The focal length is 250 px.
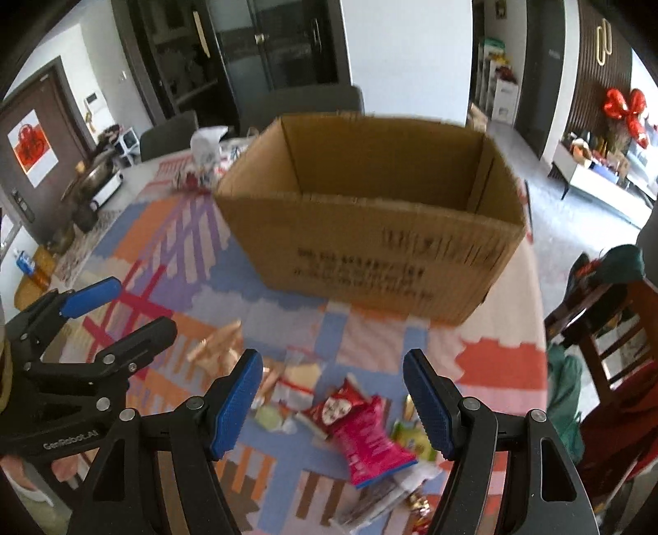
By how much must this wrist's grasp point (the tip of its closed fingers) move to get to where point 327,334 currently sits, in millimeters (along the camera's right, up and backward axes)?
(-7, -16, -127)

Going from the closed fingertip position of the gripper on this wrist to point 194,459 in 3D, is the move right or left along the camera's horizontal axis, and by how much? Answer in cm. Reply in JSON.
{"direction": "left", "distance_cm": 3.9}

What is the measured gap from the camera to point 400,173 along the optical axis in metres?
0.264

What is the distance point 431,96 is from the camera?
0.921 metres

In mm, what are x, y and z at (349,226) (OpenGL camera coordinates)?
(11, 37, -162)

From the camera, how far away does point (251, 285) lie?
304 millimetres

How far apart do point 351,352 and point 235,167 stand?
20.4 centimetres

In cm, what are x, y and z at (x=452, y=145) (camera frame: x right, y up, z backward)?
(12.3, 14.1, -21.1)

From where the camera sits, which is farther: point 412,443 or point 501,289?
point 501,289

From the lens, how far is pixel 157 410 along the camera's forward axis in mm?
222

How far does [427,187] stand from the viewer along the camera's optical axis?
268mm

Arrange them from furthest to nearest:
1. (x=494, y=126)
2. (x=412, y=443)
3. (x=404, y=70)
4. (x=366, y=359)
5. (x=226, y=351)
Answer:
1. (x=494, y=126)
2. (x=404, y=70)
3. (x=366, y=359)
4. (x=226, y=351)
5. (x=412, y=443)

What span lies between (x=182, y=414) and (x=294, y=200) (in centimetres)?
13.4

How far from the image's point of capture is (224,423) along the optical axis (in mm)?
69

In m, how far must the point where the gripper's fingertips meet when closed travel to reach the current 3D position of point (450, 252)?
0.098

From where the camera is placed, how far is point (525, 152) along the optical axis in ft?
5.714

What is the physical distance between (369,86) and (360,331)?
125.1 centimetres

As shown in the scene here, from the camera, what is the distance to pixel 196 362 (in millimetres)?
216

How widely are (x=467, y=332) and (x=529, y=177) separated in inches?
85.59

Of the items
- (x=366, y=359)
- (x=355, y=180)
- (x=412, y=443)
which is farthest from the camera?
(x=355, y=180)

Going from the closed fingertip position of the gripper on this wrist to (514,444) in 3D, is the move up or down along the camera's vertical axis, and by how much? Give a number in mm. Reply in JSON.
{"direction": "down", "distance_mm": 18}

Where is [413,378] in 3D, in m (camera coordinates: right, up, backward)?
(0.035, -0.042, -0.102)

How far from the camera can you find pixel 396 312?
0.837 feet

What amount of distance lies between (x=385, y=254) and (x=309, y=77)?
1443 millimetres

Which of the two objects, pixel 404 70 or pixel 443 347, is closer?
pixel 443 347

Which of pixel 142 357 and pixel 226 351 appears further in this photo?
pixel 226 351

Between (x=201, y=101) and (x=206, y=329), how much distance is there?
246.4 cm
